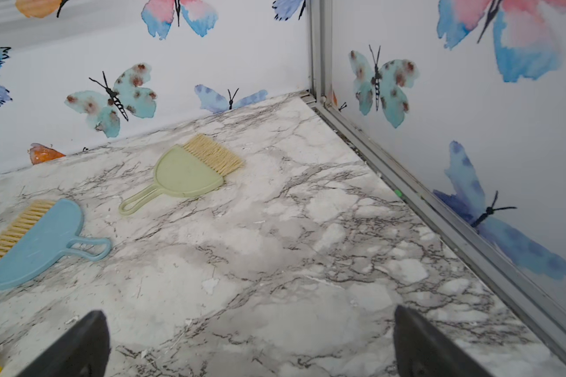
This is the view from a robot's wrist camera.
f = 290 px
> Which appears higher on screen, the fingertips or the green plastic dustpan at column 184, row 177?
the green plastic dustpan at column 184, row 177
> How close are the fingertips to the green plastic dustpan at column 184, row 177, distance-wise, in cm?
30.8 cm
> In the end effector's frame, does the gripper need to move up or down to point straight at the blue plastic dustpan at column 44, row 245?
down
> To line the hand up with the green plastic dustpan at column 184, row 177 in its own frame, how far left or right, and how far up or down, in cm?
left by 8.1 cm and down by 10.6 cm
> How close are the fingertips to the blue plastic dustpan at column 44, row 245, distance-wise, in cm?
33.5 cm
